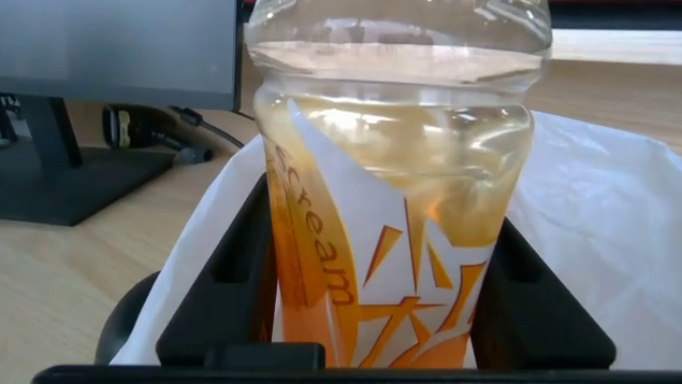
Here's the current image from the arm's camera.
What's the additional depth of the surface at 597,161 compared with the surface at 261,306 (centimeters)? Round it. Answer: 7 cm.
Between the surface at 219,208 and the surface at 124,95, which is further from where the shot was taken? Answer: The surface at 124,95.
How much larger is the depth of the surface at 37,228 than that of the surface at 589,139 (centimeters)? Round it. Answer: 17 cm.
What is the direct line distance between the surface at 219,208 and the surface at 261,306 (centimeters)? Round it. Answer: 7 cm.
